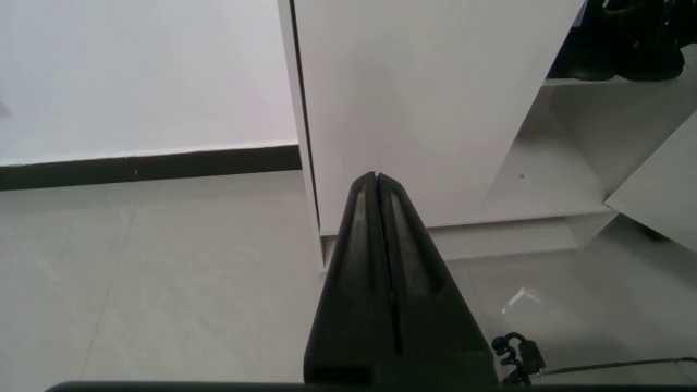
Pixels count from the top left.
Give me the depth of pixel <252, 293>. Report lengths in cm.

Close to 55 centimetres.

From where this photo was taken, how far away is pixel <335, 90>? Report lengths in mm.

Roughly 305 millimetres from the viewpoint.

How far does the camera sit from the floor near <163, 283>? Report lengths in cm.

It's roughly 55 centimetres from the lens.

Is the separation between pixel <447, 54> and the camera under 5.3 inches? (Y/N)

N.

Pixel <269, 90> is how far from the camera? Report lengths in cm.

Roughly 56 centimetres from the viewpoint.

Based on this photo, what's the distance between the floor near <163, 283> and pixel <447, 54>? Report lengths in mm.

approx 519 millimetres

